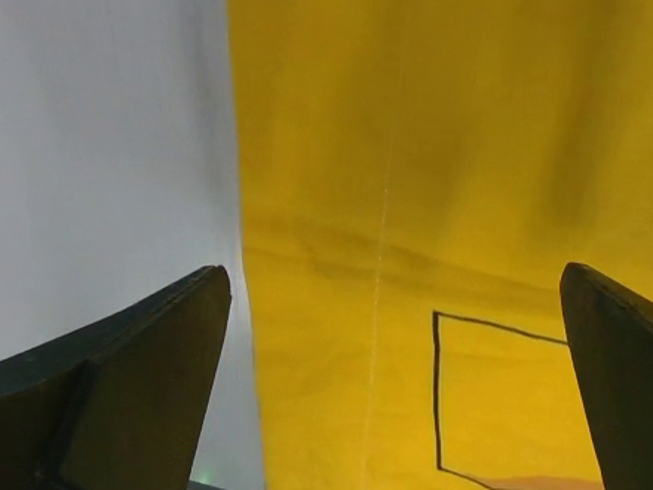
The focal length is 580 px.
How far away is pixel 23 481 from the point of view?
7.5 centimetres

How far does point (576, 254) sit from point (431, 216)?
4.1cm

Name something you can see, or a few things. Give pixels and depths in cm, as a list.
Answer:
- bare table (55, 72): 16.3 cm
- yellow mat (530, 72): 12.5 cm

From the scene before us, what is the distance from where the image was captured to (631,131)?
12.7 centimetres

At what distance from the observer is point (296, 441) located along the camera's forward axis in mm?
242

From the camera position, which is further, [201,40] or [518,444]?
[518,444]

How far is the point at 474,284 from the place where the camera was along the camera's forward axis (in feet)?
0.55

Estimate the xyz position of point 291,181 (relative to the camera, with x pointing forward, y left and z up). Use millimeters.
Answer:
(163, 9, 18)

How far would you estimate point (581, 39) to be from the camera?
4.65 inches

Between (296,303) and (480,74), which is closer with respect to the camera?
(480,74)

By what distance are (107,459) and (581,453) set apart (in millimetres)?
169

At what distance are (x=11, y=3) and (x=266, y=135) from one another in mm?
73

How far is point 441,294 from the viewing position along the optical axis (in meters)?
0.17

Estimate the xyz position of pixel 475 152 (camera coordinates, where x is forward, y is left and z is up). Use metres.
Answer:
(0.142, -0.037, 0.023)

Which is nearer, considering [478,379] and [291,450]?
[478,379]

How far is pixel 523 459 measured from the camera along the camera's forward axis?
21.2cm

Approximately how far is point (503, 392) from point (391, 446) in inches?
2.22

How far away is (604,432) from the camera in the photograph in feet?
0.38
